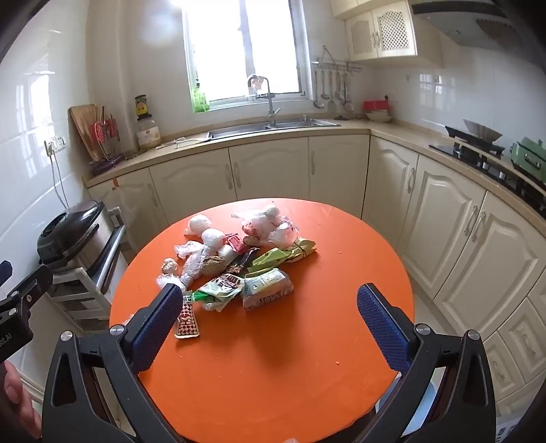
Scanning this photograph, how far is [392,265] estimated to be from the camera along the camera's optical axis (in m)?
0.341

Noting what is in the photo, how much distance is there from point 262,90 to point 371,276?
153.3cm

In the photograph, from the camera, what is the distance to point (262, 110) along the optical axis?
55.73 inches

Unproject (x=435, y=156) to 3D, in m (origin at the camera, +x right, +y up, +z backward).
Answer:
(0.768, 0.309, -0.703)

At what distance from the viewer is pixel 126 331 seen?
0.211ft

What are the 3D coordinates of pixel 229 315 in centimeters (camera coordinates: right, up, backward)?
(-6.0, -14.2, -29.9)

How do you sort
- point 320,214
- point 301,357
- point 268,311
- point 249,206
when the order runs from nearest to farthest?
1. point 301,357
2. point 268,311
3. point 320,214
4. point 249,206

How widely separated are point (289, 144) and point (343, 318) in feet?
3.175

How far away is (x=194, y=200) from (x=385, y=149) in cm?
113.4

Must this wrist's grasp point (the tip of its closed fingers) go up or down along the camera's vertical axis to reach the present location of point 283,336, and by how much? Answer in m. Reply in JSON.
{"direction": "down", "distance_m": 0.121}

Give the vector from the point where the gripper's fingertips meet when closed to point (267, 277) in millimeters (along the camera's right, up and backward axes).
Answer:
(-3, -40, -168)

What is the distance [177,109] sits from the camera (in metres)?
1.261

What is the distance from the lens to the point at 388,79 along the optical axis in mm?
1275

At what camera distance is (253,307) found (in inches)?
11.86

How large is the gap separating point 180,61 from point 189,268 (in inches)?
59.87

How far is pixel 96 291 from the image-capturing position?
50.2cm

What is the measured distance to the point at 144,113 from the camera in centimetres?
113.8

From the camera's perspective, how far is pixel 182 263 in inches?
15.93

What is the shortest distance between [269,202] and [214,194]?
61.2 cm

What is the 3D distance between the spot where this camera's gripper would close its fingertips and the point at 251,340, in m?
0.186

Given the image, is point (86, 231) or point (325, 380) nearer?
point (325, 380)

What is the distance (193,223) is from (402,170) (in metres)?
1.072

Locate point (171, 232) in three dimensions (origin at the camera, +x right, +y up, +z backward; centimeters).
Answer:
(-24.9, -2.3, -50.3)

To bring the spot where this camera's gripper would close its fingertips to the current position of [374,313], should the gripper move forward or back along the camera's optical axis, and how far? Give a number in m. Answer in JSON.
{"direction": "back", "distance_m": 0.041}

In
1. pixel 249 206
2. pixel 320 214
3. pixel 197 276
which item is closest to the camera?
pixel 197 276
